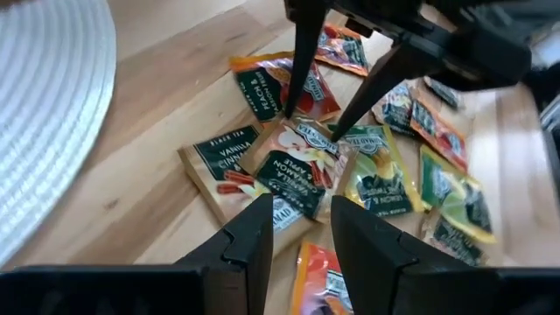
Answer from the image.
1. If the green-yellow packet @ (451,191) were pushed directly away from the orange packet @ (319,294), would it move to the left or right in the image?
right
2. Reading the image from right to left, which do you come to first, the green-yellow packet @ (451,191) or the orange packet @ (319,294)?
the green-yellow packet
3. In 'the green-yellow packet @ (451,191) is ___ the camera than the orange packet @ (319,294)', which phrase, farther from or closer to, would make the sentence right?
farther from
